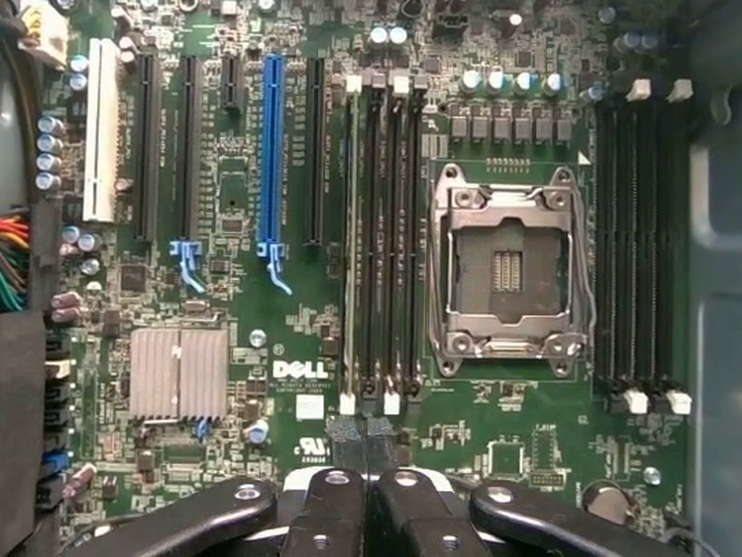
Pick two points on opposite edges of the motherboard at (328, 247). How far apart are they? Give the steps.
Real span: about 30.2 cm
Endpoints: (61, 247), (683, 247)
Apparent span = 683 - 61 = 622 px
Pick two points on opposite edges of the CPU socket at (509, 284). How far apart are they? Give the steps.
Real span: about 8.4 cm
Endpoints: (509, 358), (511, 185)
Apparent span = sqrt((511 - 509)^2 + (358 - 185)^2) = 173 px
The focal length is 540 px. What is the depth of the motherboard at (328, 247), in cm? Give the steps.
Depth = focal length * real span / apparent span = 540 * 30.2 / 622 = 26.2 cm
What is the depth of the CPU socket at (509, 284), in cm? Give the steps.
Depth = focal length * real span / apparent span = 540 * 8.4 / 173 = 26.2 cm
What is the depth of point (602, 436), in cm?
26.4
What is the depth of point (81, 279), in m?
0.26
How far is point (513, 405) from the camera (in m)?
0.26
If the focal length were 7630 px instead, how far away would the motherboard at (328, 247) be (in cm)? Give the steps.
Depth = focal length * real span / apparent span = 7630 * 30.2 / 622 = 370.5 cm
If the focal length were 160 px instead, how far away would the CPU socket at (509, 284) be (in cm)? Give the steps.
Depth = focal length * real span / apparent span = 160 * 8.4 / 173 = 7.8 cm
